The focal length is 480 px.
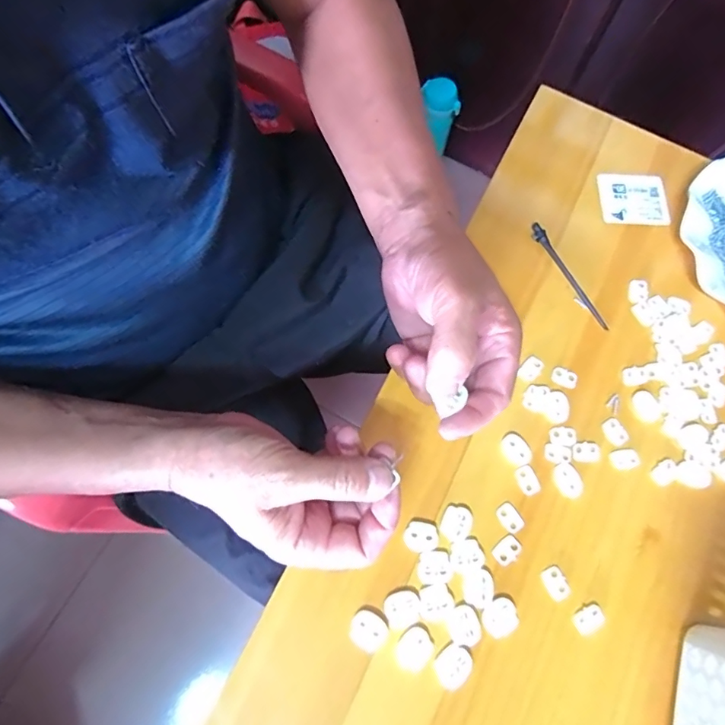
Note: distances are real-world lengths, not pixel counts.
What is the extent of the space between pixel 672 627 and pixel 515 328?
234 mm

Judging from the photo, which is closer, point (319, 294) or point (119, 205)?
point (119, 205)

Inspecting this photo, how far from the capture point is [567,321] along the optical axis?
0.39 metres

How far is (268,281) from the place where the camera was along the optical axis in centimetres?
41.2

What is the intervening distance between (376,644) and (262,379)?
0.23 metres

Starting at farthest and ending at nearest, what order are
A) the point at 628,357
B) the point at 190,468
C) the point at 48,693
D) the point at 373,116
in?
the point at 48,693, the point at 628,357, the point at 373,116, the point at 190,468

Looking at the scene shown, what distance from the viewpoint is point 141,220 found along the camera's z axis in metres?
0.28

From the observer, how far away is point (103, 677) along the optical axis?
0.81m

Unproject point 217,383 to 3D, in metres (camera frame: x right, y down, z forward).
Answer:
(-0.125, 0.018, 0.424)

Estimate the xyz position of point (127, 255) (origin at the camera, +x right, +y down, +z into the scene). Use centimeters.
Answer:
(-14.6, -6.7, 30.3)

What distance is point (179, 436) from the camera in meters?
0.28

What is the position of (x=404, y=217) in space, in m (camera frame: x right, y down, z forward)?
(0.027, -0.092, 0.303)

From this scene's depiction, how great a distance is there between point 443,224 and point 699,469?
10.39 inches

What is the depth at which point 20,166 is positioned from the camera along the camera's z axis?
8.37 inches

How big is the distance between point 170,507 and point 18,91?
1.099ft

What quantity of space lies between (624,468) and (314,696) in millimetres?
260

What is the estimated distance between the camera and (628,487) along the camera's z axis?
350mm

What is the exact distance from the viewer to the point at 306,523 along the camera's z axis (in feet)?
0.92

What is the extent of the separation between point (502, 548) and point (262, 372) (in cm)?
24.3

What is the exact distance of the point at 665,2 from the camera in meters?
0.57

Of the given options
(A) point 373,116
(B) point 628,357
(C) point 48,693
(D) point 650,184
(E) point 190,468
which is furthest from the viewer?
(C) point 48,693

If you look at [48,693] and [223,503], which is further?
[48,693]

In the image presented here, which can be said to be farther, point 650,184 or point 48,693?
point 48,693
